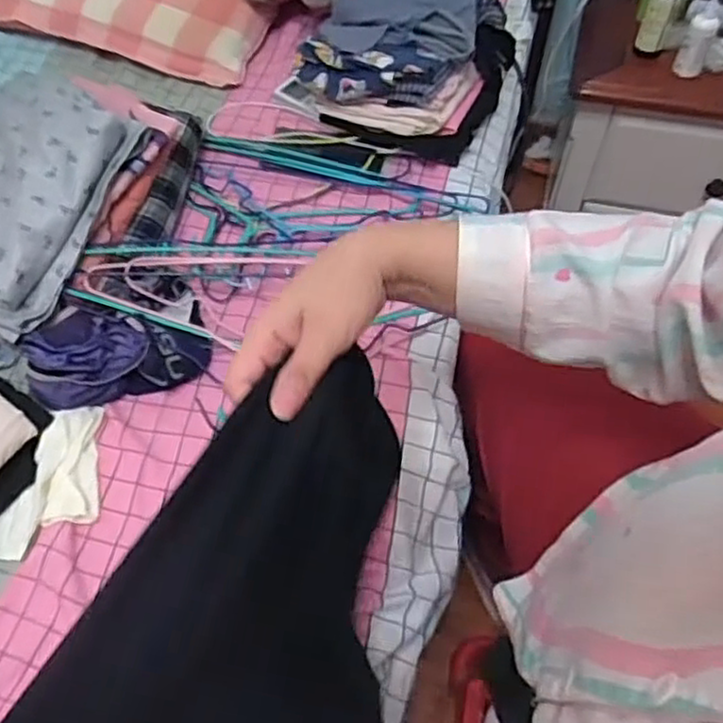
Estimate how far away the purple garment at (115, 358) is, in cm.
75.8
